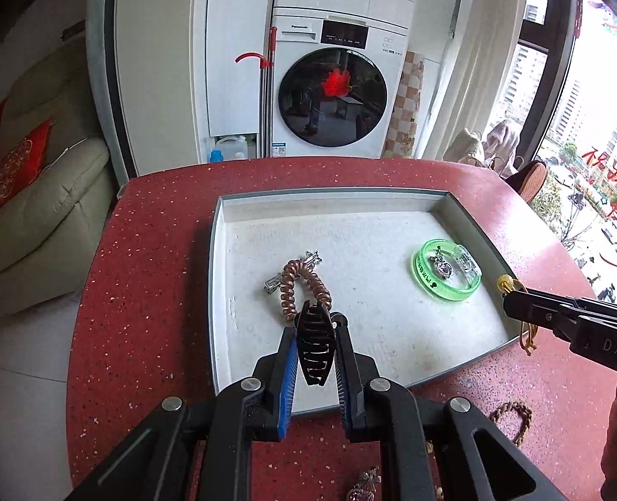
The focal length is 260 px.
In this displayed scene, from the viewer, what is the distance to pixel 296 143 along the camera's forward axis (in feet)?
3.815

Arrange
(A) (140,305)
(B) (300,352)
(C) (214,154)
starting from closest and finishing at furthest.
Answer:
(B) (300,352) < (A) (140,305) < (C) (214,154)

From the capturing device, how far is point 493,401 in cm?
15.6

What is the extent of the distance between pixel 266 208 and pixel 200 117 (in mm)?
759

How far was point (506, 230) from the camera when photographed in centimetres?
33.4

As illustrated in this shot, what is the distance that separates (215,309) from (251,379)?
0.379 ft

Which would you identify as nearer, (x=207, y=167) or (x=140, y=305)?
(x=140, y=305)

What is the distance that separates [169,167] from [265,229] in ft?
2.542

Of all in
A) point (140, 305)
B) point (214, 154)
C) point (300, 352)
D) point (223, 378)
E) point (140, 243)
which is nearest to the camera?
point (300, 352)

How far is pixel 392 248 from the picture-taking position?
0.880ft

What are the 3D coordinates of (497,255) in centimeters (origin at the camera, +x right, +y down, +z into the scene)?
(21.3, 0.2, 23.7)

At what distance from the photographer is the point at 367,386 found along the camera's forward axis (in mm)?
72

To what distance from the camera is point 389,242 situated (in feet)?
0.898

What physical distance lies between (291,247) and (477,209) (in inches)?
12.53

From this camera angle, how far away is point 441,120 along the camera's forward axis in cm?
103.7

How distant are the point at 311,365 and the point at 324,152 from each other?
1.241m

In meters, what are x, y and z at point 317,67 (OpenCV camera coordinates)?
(0.031, -0.772, 0.899)

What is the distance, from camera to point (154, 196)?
0.314 m

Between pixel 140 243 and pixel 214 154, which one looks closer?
pixel 140 243

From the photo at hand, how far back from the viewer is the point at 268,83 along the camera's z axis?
0.769 meters

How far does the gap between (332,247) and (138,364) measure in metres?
0.212

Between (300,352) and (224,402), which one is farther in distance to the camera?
(300,352)

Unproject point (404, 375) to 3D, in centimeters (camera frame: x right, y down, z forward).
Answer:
(7.4, 9.6, 17.4)
